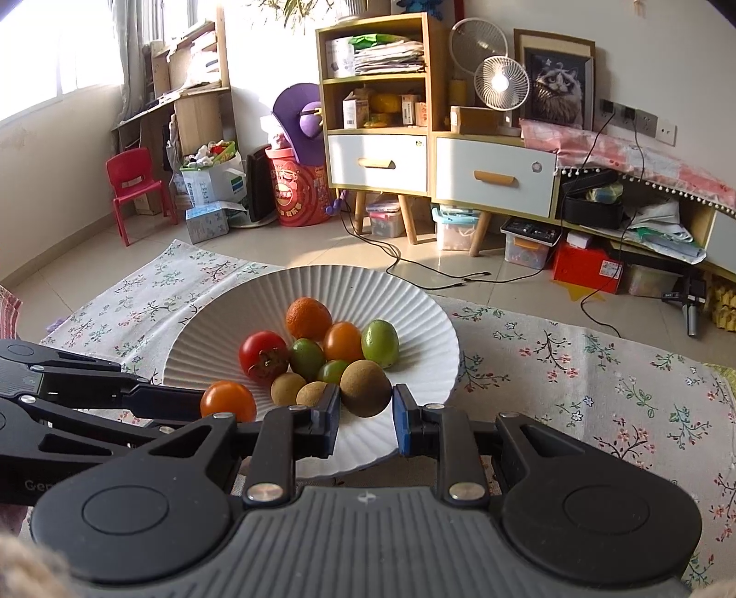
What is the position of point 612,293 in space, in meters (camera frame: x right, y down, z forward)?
(0.764, -0.060, 0.856)

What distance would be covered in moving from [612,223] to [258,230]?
1307 millimetres

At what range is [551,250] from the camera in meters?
0.96

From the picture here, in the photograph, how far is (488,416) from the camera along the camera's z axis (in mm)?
211

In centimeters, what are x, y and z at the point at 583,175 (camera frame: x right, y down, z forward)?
(58.7, -37.2, 73.2)

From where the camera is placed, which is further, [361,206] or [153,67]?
[153,67]

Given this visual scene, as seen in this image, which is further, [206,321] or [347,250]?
[347,250]

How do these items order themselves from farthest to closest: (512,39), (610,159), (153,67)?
1. (153,67)
2. (512,39)
3. (610,159)

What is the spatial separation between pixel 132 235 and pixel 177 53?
1211 mm

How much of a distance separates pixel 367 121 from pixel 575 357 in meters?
1.05

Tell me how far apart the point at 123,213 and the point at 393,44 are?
2.10m

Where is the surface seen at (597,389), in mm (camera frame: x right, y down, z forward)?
(175, 58, 210)

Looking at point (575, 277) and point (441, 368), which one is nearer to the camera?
point (441, 368)

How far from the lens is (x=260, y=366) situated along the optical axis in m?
0.22

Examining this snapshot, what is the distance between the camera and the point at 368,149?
1.01 m

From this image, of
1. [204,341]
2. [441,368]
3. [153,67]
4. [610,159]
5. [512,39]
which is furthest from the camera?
[153,67]

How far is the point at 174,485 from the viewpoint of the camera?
1.97 inches

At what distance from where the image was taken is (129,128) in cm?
162.0

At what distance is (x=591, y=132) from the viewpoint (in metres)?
0.73

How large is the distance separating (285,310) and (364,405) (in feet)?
0.55

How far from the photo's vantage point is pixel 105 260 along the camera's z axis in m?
1.35

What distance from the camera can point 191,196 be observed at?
4.733ft

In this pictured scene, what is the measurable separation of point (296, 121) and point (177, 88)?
1351 millimetres
